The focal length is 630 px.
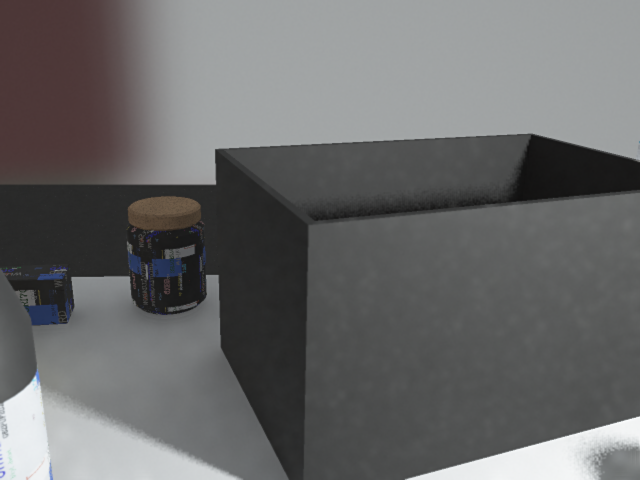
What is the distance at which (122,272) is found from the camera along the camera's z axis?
10.394ft

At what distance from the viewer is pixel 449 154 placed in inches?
21.99

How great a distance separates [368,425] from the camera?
1.193 ft

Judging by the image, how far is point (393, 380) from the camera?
36.0 centimetres

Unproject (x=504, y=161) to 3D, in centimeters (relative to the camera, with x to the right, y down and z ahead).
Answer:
(17.0, -7.2, 58.3)

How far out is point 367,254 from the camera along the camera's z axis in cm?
32.7

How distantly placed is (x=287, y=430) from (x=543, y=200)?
201 millimetres

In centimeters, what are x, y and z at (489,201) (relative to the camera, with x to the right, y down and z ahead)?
(15.8, -3.6, 59.1)

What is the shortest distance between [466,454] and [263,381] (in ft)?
0.452

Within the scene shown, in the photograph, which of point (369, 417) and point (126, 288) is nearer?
point (369, 417)

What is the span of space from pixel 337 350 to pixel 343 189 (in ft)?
0.710

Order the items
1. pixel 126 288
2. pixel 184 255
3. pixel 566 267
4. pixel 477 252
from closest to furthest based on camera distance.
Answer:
pixel 477 252
pixel 566 267
pixel 184 255
pixel 126 288

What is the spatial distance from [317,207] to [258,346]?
0.148 metres

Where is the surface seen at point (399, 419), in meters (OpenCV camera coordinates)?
(0.047, 0.105, 0.371)

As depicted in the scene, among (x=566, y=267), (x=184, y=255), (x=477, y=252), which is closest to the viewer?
(x=477, y=252)

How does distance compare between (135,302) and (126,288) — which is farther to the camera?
(126,288)

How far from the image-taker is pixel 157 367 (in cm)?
50.6

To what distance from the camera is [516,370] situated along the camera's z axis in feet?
1.297

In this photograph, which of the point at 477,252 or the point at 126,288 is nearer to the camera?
the point at 477,252

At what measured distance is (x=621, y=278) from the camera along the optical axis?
1.329 feet

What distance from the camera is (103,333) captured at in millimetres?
557

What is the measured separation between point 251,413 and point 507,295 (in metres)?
0.198
